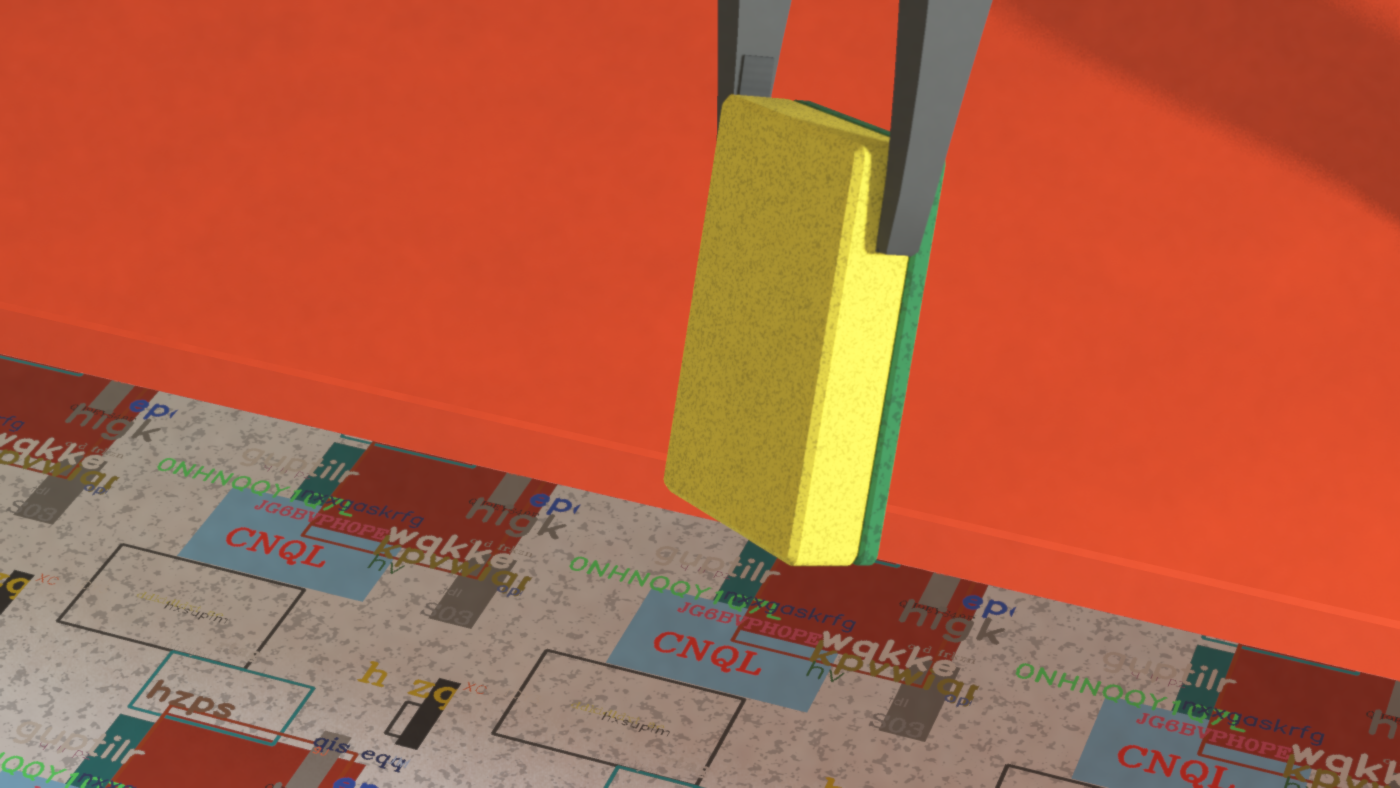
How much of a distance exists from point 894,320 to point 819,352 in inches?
0.86

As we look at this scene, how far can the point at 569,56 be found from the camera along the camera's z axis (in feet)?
4.968

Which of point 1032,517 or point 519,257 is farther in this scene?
point 519,257

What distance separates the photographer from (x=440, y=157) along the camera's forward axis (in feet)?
4.728

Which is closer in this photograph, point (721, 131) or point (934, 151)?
point (934, 151)

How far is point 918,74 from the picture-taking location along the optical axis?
82.6cm

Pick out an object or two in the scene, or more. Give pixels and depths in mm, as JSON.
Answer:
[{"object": "sponge", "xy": [796, 336], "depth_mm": 861}]

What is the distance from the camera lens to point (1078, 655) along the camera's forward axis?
7.402 feet

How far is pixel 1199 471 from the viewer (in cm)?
125.7

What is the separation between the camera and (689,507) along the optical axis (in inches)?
50.11

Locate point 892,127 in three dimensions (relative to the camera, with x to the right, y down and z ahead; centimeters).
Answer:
(4.9, -6.8, 83.8)

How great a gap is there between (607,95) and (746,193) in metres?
0.609

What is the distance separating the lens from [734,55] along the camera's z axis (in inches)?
35.65

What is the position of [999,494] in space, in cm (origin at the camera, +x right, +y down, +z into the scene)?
(11.3, 3.8, 124.5)

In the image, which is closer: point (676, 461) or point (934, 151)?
point (934, 151)

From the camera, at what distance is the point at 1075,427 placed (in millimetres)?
1280

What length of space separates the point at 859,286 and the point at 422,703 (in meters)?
1.402

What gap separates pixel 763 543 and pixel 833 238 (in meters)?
0.086
